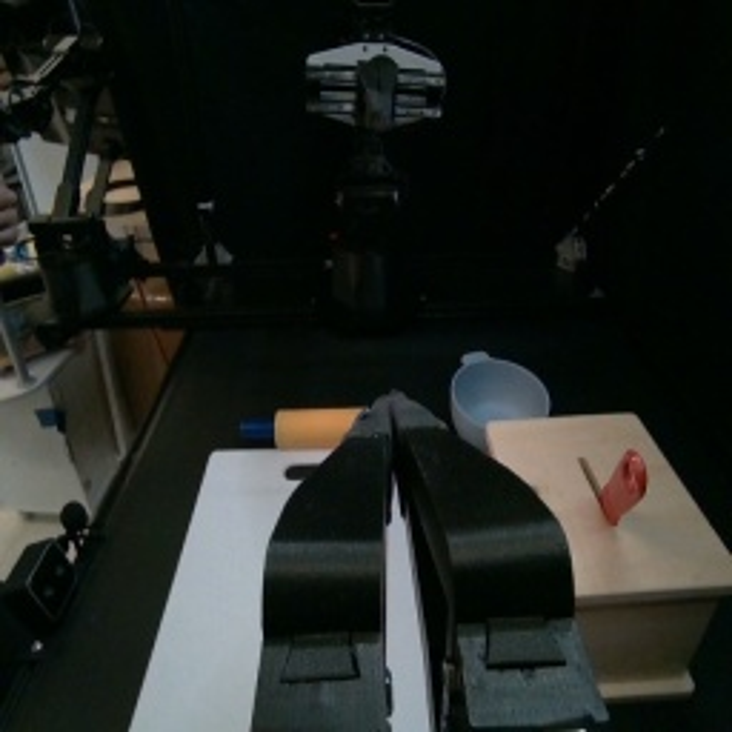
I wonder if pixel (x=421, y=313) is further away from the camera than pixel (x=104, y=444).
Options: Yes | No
No
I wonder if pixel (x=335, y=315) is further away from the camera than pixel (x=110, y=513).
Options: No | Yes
Yes
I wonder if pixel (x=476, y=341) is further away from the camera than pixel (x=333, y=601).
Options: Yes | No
Yes
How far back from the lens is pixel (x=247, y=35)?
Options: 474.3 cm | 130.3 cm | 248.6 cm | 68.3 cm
68.3 cm
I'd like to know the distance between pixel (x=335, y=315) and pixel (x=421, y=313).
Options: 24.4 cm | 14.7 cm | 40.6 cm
14.7 cm
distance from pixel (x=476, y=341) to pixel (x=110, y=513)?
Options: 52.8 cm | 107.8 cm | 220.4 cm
52.8 cm
